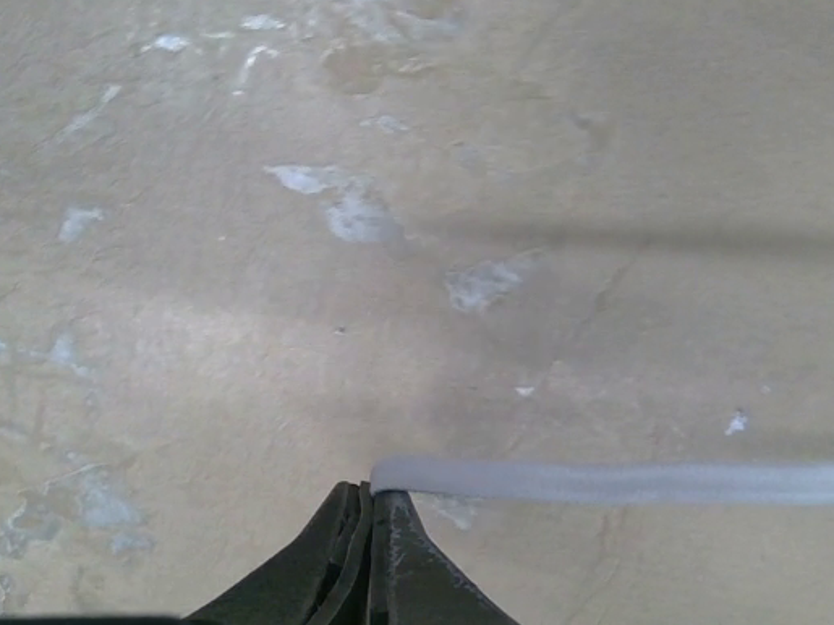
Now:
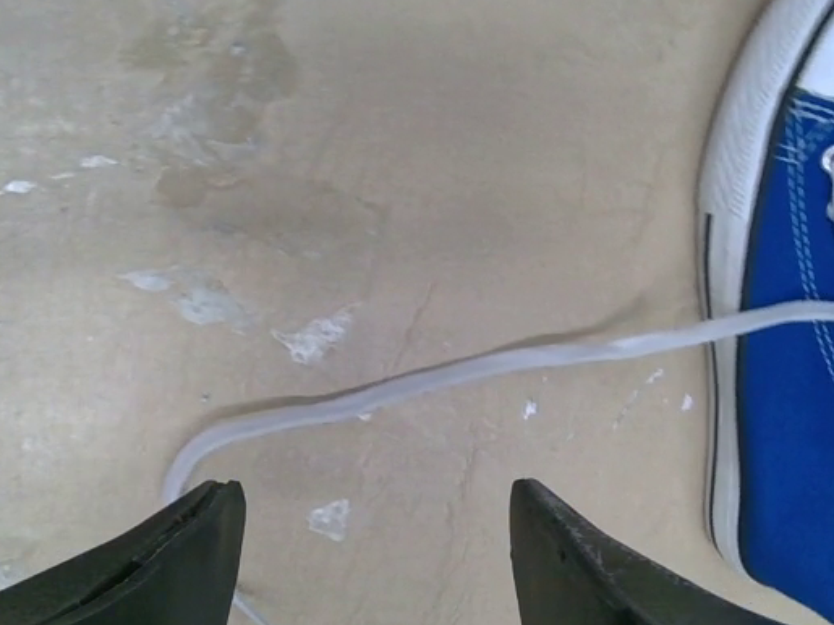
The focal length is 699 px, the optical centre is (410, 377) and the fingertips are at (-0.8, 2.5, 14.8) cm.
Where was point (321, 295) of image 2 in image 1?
[500, 231]
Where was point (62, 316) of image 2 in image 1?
[196, 206]
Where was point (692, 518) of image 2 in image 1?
out of view
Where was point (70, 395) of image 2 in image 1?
[192, 299]
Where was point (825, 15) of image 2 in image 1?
out of view
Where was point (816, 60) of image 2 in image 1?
out of view
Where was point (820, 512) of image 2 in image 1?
out of view
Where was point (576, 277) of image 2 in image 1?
out of view
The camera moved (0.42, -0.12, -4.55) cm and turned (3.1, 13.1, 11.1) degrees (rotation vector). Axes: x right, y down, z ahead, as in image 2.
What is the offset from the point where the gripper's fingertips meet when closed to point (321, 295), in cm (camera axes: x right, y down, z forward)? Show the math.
In image 1: (500, 231)
Lens distortion: small
Corrected for the turn = (500, 231) rotated by (-3.1, -13.1, -11.1) degrees = (314, 271)
Shift in y = 271 - 295 = -24 px
Pixels from centre = 271 - 377 = -106 px
Depth = (focal length * move down - pixels from centre * move ahead) / shift = (699 * (-0.12) - (-106) * (-4.55)) / (-24) = (-83.88 - 482.3) / (-24) = -566.18 / (-24) = 23.6 cm
Right of the camera = (x - centre x) * depth / focal length = (321 - 410) * 23.6 / 699 = -3.0 cm
Down from the camera = (y - centre y) * depth / focal length = (295 - 377) * 23.6 / 699 = -2.8 cm
Offset = (right, down, depth) - fingertips = (-3.0, -2.8, 23.6) - (-0.8, 2.5, 14.8) = (-2.2, -5.3, 8.8) cm
Would the fingertips close on that exact spot? no
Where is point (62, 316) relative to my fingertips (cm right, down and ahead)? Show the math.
In image 1: (196, 206)
Lens distortion: small
Corrected for the turn = (196, 206) rotated by (-3.1, -13.1, -11.1) degrees = (-21, 294)
Shift in x = -21 - 62 = -83 px
Pixels from centre = -21 - 410 = -431 px
Depth = (focal length * move right - pixels from centre * move ahead) / shift = (699 * 0.42 - (-431) * (-4.55)) / (-83) = (293.58 - 1961.05) / (-83) = -1667.47 / (-83) = 20.1 cm
Right of the camera = (x - centre x) * depth / focal length = (62 - 410) * 20.1 / 699 = -10.0 cm
Down from the camera = (y - centre y) * depth / focal length = (316 - 377) * 20.1 / 699 = -1.8 cm
Offset = (right, down, depth) - fingertips = (-10.0, -1.8, 20.1) - (-0.8, 2.5, 14.8) = (-9.2, -4.3, 5.3) cm
Would the fingertips close on that exact spot? no
